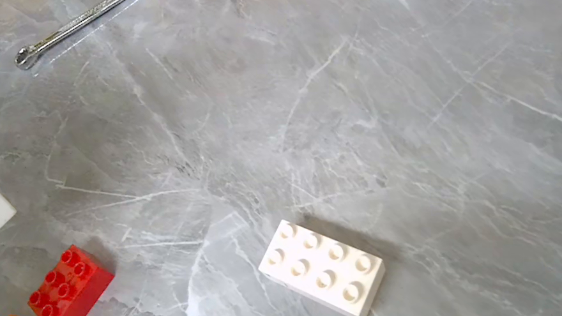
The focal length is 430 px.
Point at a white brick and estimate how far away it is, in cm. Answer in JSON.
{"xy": [335, 274], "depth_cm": 23.4}
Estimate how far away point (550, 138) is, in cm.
24.7
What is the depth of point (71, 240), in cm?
33.3
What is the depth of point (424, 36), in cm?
30.2
